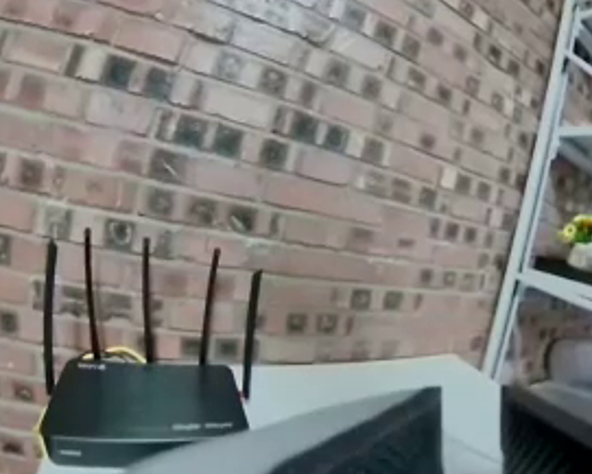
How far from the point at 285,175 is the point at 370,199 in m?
0.172

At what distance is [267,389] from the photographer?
57.0 centimetres

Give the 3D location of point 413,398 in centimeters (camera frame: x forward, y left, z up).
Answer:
(9.5, -3.3, -5.2)

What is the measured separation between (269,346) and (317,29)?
59.1 centimetres

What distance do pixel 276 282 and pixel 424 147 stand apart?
0.407 meters

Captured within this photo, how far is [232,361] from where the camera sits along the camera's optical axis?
0.639 metres

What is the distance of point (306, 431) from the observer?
8.1cm

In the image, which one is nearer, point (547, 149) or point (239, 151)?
point (239, 151)

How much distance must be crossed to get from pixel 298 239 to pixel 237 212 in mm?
117

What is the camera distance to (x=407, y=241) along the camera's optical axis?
2.233 feet

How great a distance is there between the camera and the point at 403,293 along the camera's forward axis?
2.301 feet

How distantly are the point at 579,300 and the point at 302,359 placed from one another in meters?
0.614

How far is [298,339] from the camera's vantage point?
662 millimetres

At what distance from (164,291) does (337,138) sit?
399 millimetres

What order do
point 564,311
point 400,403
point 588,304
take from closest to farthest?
point 400,403, point 588,304, point 564,311

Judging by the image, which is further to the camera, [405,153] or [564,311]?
[564,311]

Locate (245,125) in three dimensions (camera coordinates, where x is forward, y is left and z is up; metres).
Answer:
(0.576, 0.091, 0.184)

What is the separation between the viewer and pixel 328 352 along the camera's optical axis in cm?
68.1

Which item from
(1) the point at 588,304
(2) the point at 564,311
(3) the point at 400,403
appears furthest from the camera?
(2) the point at 564,311

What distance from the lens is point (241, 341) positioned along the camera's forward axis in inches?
25.11

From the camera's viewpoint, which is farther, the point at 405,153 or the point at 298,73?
the point at 405,153

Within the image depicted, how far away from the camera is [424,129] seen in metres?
0.642

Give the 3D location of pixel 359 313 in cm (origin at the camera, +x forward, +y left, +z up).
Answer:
(68.3, -12.4, -16.1)
